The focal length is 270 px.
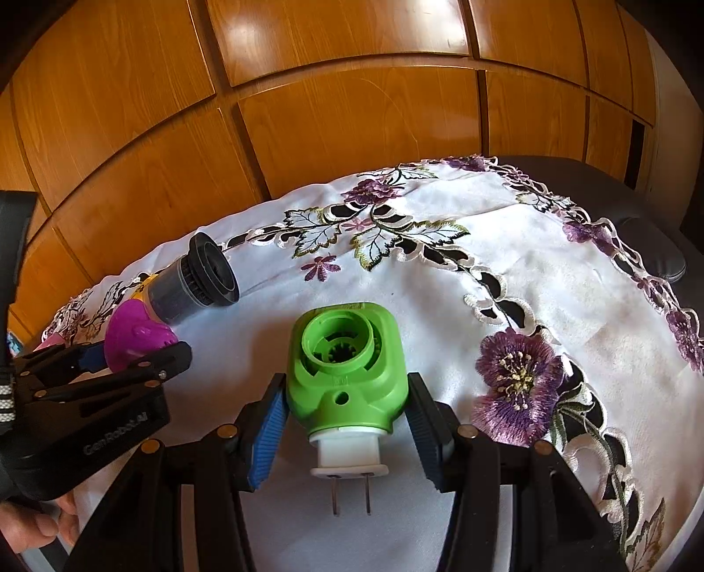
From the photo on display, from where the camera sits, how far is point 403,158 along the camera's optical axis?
1.204 ft

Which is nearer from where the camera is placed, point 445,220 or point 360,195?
point 445,220

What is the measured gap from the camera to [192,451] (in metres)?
0.068

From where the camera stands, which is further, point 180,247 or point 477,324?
point 180,247

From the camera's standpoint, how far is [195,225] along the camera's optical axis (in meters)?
0.356

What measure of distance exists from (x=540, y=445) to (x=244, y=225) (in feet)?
1.007

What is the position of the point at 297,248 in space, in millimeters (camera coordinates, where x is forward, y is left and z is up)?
(219, 40, 48)

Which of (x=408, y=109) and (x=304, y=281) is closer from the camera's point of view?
(x=304, y=281)

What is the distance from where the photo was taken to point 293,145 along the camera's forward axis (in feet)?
1.054

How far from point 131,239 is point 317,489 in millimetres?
453

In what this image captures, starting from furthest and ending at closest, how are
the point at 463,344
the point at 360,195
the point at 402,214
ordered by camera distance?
the point at 360,195, the point at 402,214, the point at 463,344

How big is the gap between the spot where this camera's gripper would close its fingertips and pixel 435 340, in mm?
49

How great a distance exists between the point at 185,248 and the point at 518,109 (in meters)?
0.584

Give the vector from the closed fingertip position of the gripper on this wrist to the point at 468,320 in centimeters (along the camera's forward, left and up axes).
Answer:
(0.5, -6.5, 3.0)

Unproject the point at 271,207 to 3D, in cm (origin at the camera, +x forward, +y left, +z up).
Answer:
(29.5, 8.8, 11.8)

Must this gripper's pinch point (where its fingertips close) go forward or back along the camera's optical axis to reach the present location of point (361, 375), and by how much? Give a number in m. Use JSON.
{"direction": "back", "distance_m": 0.036}

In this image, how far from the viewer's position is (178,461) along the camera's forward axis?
62mm

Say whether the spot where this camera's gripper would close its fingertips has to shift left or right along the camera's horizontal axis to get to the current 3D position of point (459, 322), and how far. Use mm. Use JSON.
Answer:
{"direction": "right", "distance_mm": 60}

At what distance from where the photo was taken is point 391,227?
0.705 feet

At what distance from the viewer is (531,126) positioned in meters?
0.344

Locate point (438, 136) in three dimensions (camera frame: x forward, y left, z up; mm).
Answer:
(348, -146, 270)

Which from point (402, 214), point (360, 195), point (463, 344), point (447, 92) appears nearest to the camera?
point (463, 344)

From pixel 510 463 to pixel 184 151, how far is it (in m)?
0.436

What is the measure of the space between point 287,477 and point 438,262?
0.153m

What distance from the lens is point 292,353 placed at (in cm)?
10.2

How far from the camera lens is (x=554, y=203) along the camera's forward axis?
208 millimetres

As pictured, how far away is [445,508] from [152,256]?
0.391 m
